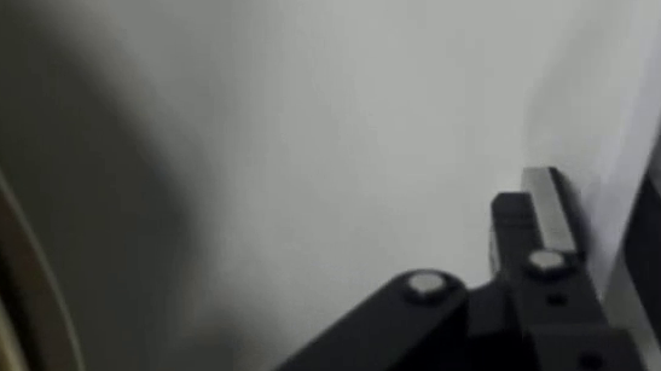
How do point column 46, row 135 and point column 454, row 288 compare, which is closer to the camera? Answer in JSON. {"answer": "point column 454, row 288"}
